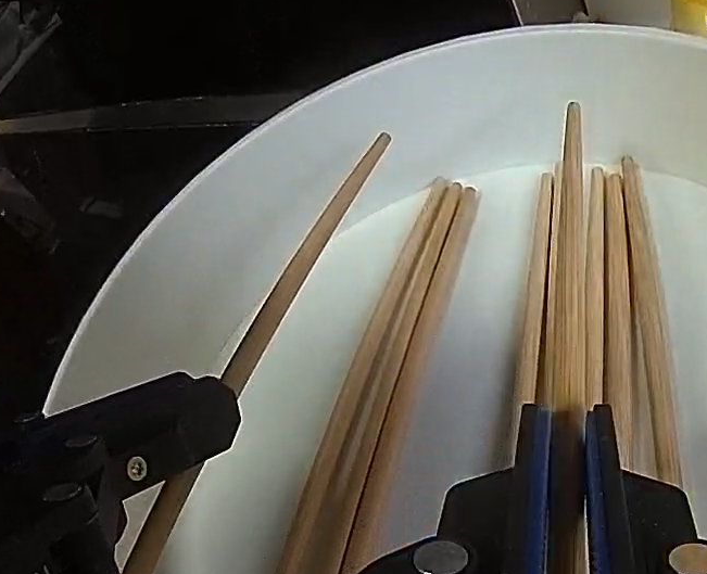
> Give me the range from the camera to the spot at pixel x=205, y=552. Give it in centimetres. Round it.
22 cm
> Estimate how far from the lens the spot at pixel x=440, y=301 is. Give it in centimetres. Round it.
23 cm
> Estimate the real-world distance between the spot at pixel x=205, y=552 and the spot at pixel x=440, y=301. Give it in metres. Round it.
0.12 m
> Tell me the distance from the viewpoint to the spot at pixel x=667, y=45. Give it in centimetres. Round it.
18 cm
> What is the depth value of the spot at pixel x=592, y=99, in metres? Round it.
0.21 m
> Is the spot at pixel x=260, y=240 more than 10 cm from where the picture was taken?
yep
